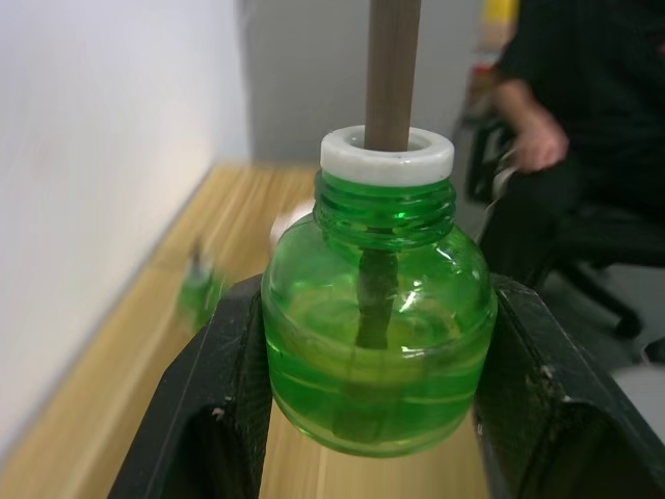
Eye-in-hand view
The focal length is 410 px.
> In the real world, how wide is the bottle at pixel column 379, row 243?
It's about 4.2 cm across.
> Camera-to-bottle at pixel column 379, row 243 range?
I'd estimate 6.7 cm.
